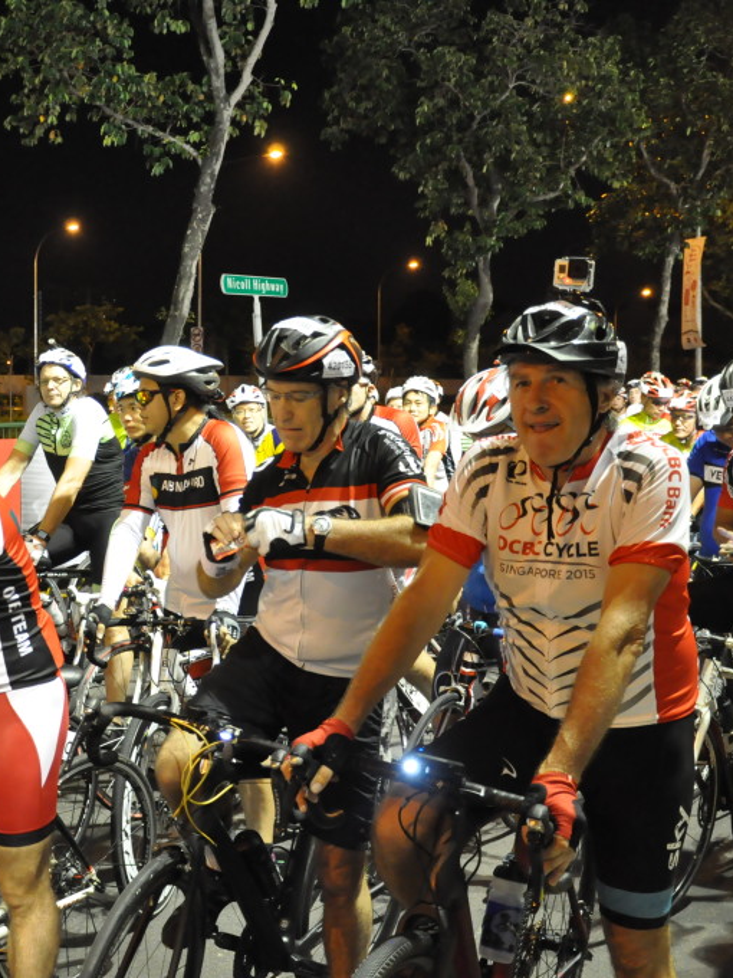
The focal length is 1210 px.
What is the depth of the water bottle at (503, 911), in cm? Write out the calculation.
Opposite edges: (512, 857), (497, 964)
True size: about 24.1 cm
Size in the image = sqrt((512 - 497)^2 + (964 - 857)^2) = 108 px
Depth = focal length * true size / size in the image = 1210 * 24.1 / 108 = 270.0 cm
